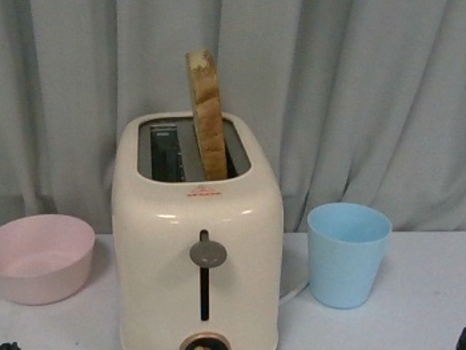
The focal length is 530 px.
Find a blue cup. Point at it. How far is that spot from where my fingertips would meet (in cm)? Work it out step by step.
Where the fingertips would meet: pixel (213, 346), depth ~ 10.0 cm
Blue cup: pixel (338, 270), depth ~ 49.0 cm
Ahead = object depth - fingertip depth = 49.0 - 10.0 = 39.0 cm
Right of the fingertips ~ 14.6 cm
Down from the fingertips ~ 1.8 cm
Distance = sqrt(ahead**2 + right**2 + down**2) = sqrt(39.0**2 + 14.6**2 + 1.8**2) = 41.7 cm
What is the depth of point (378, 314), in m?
0.508
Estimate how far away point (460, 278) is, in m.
0.556
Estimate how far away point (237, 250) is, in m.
0.371
